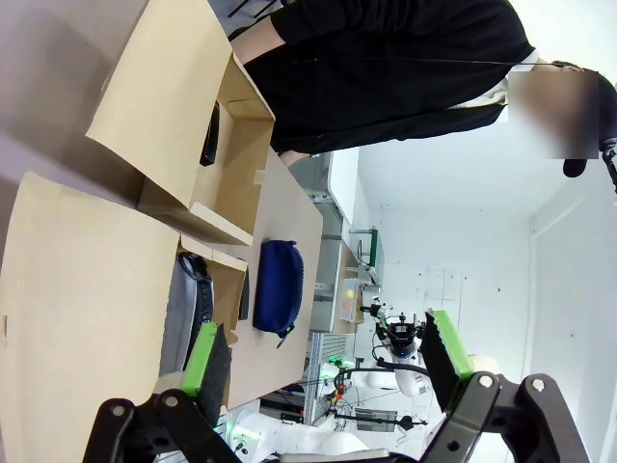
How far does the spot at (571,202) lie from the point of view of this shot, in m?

2.584 m

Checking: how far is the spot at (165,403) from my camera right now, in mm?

88 mm

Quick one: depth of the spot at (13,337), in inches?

7.0 in

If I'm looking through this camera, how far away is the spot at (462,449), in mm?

71 mm

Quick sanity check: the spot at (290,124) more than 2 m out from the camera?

no

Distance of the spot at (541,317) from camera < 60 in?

no

